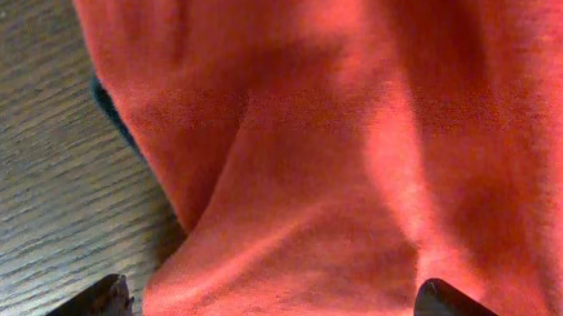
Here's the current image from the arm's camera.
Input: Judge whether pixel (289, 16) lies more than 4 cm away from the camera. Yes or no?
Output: Yes.
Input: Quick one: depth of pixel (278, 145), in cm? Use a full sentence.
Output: The estimated depth of pixel (278, 145) from the camera is 8.8 cm.
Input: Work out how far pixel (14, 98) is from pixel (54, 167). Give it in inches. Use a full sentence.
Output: A string stretched from pixel (14, 98) to pixel (54, 167) would measure 0.7 in.
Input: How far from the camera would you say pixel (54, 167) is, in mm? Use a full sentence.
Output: The camera sees pixel (54, 167) at a depth of 95 mm.
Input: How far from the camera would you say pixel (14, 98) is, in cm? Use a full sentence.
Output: From where the picture was taken, pixel (14, 98) is about 9.0 cm away.
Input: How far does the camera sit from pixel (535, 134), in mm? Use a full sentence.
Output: The distance from the camera to pixel (535, 134) is 80 mm.
